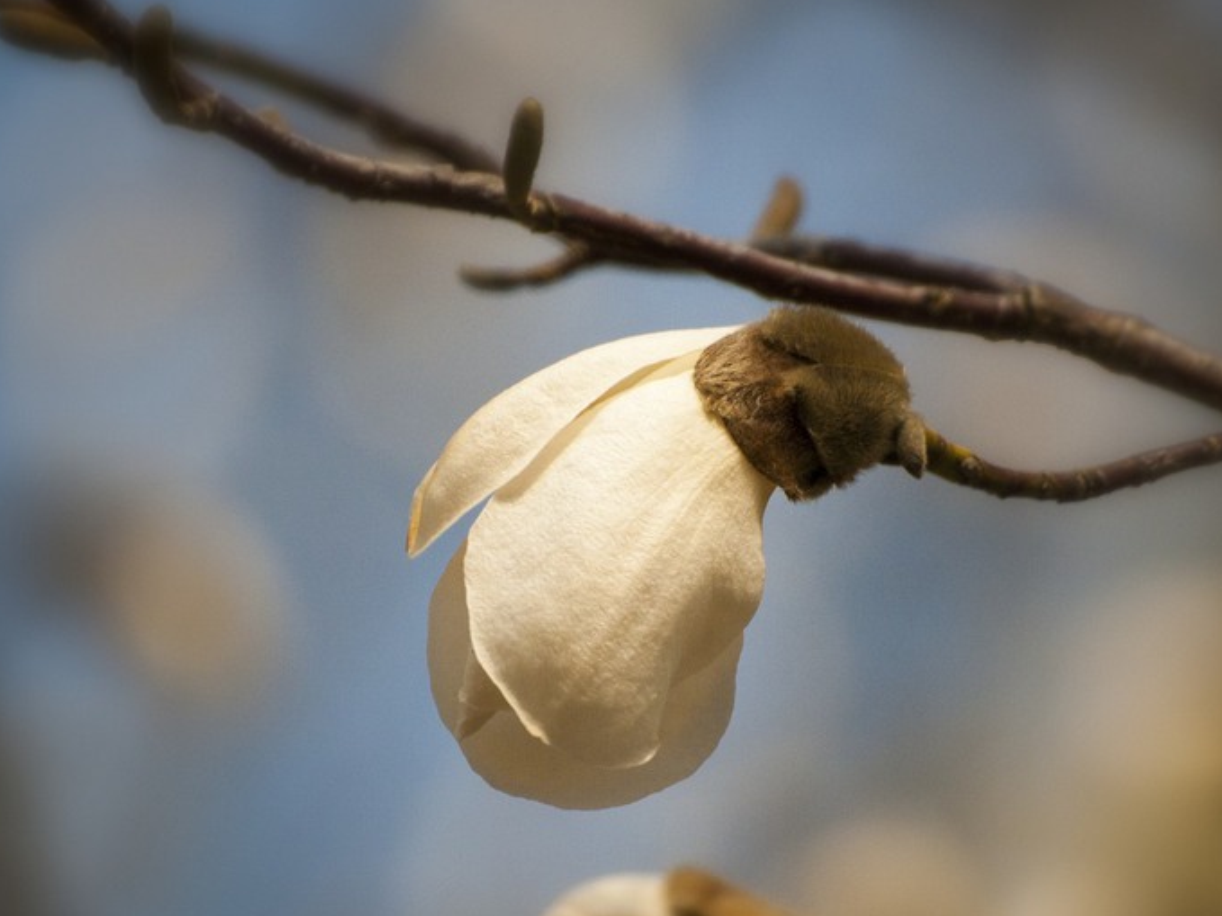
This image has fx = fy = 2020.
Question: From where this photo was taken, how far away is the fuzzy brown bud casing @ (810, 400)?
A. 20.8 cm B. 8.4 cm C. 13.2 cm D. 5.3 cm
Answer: A

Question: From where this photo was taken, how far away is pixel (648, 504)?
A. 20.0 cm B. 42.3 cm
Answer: A

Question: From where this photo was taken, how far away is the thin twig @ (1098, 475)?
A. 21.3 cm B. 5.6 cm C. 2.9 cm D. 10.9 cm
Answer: A

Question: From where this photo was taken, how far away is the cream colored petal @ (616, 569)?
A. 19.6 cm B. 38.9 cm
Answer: A

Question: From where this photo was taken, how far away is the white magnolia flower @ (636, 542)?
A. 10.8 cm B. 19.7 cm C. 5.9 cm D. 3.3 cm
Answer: B

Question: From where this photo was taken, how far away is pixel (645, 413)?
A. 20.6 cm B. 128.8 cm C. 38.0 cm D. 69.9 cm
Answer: A

